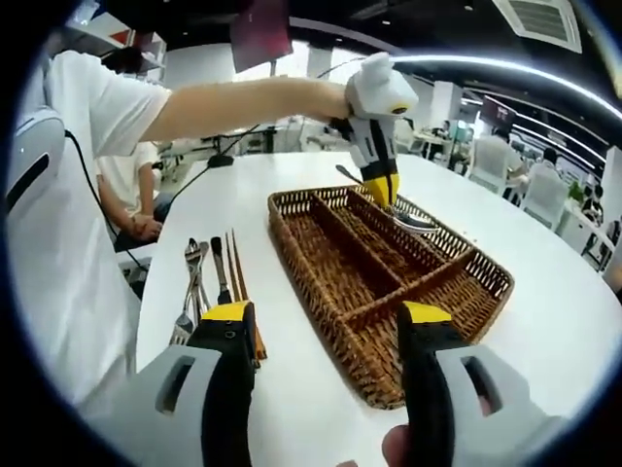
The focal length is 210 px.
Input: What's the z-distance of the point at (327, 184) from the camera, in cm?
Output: I'd say 55.8cm.
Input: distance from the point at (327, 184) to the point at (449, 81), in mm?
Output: About 5541mm.
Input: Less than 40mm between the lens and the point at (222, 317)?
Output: No
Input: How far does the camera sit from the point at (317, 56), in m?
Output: I'd say 3.240m.
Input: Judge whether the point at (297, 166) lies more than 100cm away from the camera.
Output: No
